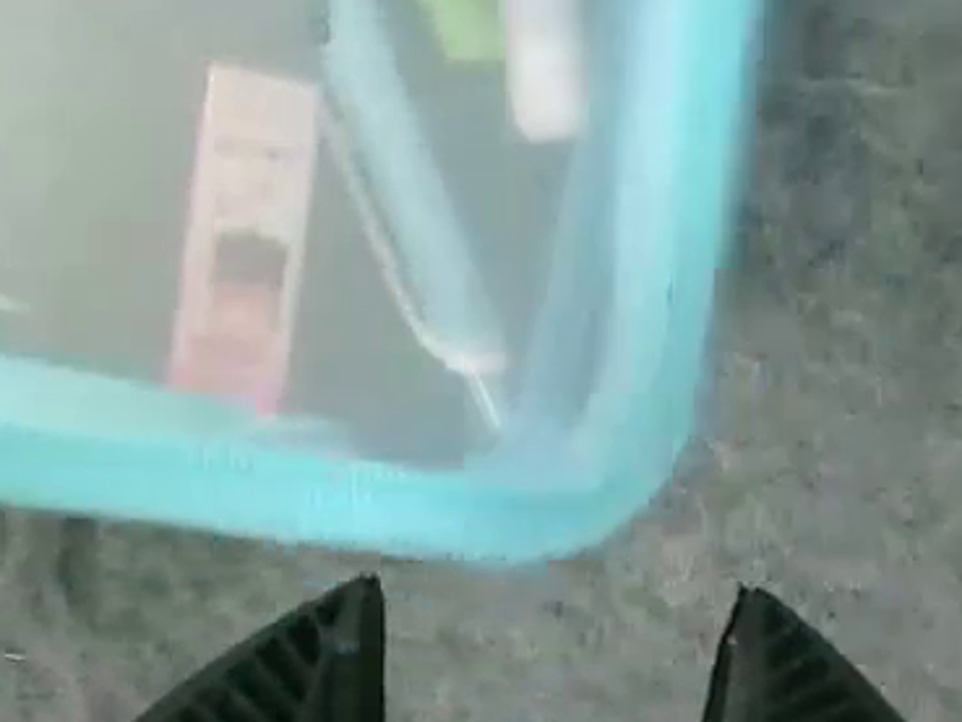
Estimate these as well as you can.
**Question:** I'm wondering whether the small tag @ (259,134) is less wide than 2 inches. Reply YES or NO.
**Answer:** YES

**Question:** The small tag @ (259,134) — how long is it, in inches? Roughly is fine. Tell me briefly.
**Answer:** Approximately 2 inches.

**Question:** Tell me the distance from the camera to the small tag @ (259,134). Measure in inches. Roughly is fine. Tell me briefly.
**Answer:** The camera is 8 inches from the small tag @ (259,134).

